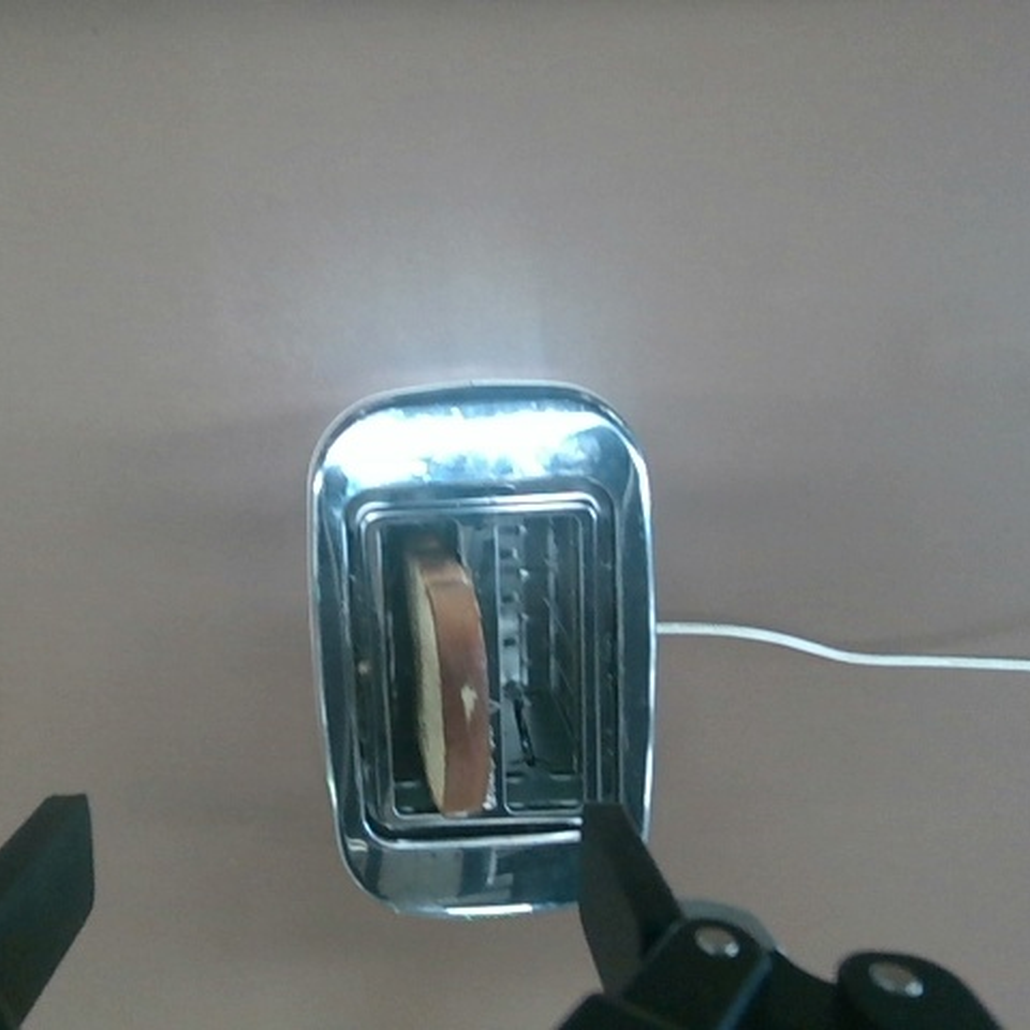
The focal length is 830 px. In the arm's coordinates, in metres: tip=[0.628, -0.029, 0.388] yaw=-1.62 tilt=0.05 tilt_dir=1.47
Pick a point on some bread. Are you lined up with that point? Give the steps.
Bread: at (445, 612)
Where the gripper would land: (395, 594)
Gap right in the picture: about 0.022 m
Gap up in the picture: about 0.003 m
Picture right, in the arm's axes = (cos(yaw), sin(yaw)) = (cos(-1.62), sin(-1.62)) = (-0.049, -0.999)
Picture up, in the arm's axes = (-sin(yaw), cos(yaw)) = (0.999, -0.049)
Move = gap right * picture right + gap up * picture up = 0.022 * (-0.049, -0.999) + 0.003 * (0.999, -0.049) = (0.002, -0.022) m
Goal = tip + move = (0.628, -0.029) + (0.002, -0.022) = (0.630, -0.051) m
Length of the move = sqrt(0.002^2 + (-0.022)^2) = 0.022 m
Lined up (within 0.02 m)? 0.022 >= 0.02, so no
